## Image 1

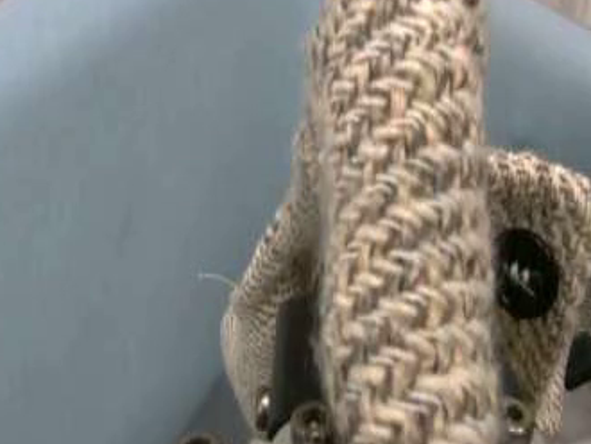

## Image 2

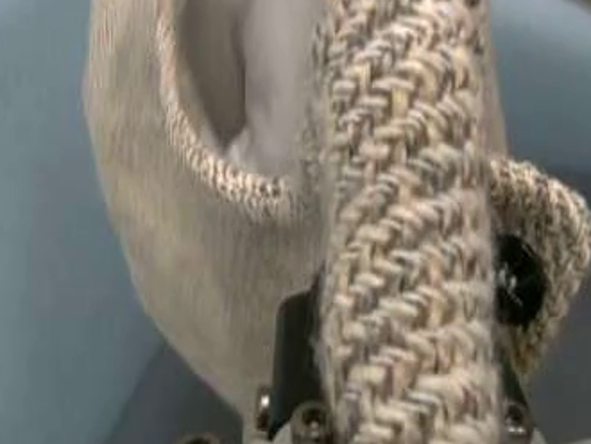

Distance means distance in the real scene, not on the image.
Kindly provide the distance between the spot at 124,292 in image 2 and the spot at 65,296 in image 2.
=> 8.3 centimeters
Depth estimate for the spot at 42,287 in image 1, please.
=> 51.6 centimeters
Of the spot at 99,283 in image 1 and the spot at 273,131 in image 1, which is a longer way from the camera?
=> The spot at 273,131 in image 1
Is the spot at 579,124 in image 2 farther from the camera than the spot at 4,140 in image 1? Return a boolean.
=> True
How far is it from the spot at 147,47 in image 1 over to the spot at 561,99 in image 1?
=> 46.9 centimeters
